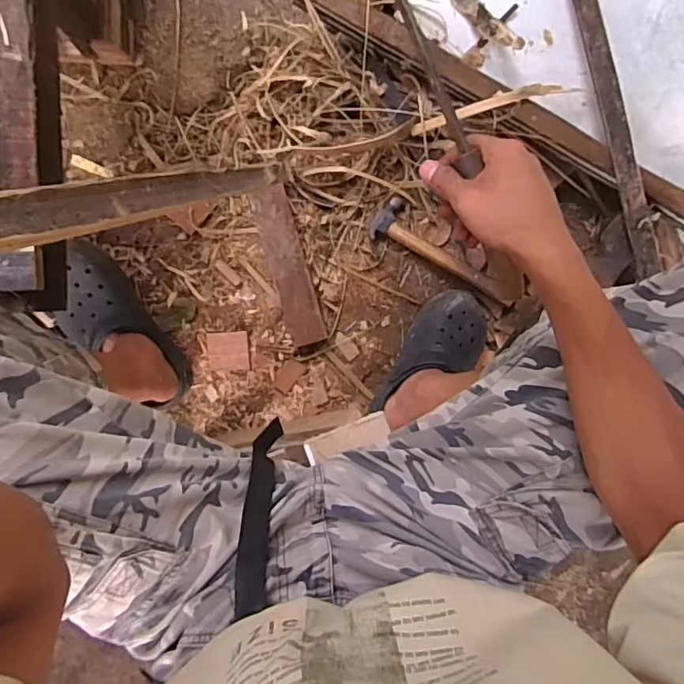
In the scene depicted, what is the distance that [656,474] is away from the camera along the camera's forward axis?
0.391 metres

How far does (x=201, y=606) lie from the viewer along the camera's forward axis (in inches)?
17.30

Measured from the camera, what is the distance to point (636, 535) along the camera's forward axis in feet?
1.336

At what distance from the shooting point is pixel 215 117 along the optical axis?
0.824 meters

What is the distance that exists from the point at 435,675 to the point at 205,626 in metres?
0.192

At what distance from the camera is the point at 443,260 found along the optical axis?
33.16 inches

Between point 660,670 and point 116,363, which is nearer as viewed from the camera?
point 660,670

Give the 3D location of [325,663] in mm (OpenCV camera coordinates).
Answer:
(-9, 186, 315)

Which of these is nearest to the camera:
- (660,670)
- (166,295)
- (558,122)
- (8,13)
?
(660,670)

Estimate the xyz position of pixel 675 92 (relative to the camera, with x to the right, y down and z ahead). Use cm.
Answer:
(49.1, -36.7, 79.8)

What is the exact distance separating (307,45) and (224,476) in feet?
2.053

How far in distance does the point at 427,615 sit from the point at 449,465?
0.164 m

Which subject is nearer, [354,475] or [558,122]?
[354,475]

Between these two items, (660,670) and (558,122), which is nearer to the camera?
(660,670)

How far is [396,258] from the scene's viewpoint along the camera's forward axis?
86.3cm

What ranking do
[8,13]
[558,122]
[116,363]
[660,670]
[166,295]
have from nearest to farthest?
1. [660,670]
2. [8,13]
3. [116,363]
4. [558,122]
5. [166,295]

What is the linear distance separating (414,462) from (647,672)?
0.838ft

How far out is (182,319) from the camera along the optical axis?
33.53 inches

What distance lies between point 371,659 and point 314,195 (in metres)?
0.660

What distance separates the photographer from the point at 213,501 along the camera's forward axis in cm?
49.3

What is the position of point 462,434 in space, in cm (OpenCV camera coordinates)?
(11.6, 8.9, 52.2)

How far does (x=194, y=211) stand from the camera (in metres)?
0.833

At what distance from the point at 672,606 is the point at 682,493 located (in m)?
0.078
